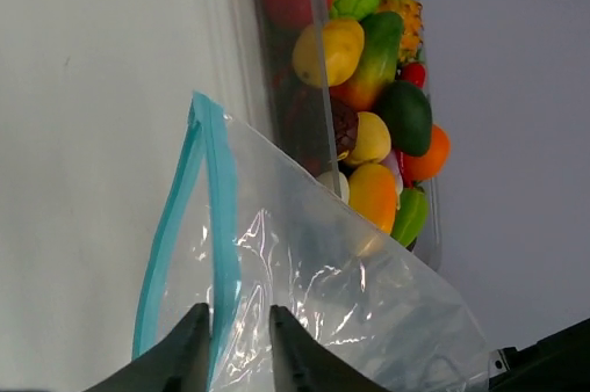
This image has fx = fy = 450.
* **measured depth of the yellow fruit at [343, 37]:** 452 mm
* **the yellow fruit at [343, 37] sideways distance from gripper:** Right 95 mm
